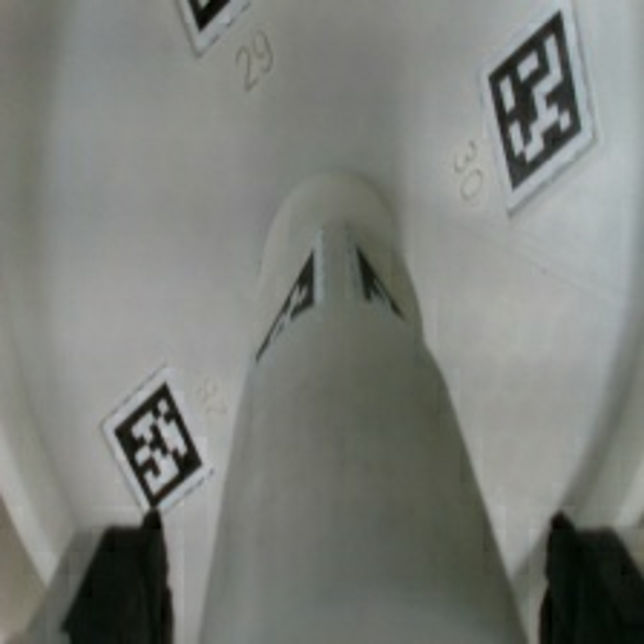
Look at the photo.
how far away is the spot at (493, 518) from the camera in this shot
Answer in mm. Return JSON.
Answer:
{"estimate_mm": 154}
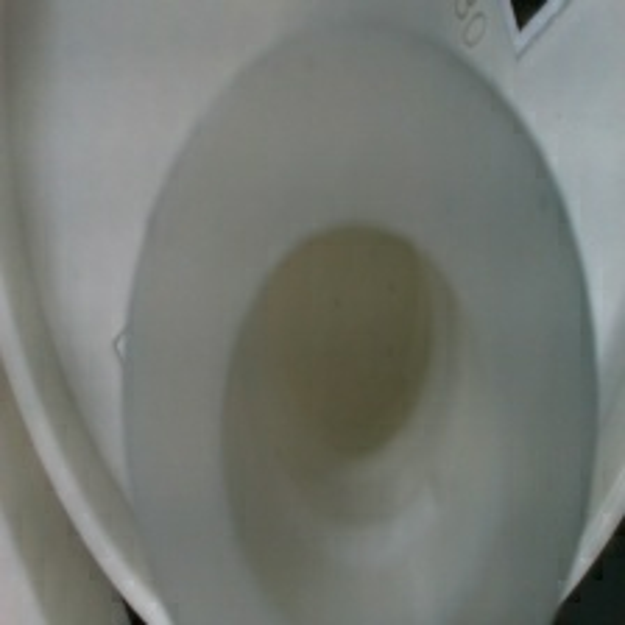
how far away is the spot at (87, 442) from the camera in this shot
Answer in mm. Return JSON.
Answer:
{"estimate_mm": 97}
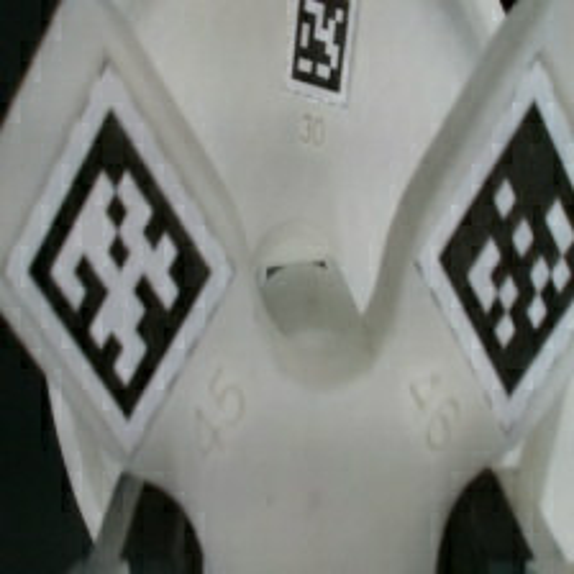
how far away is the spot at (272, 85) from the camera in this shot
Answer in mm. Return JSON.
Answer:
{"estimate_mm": 167}
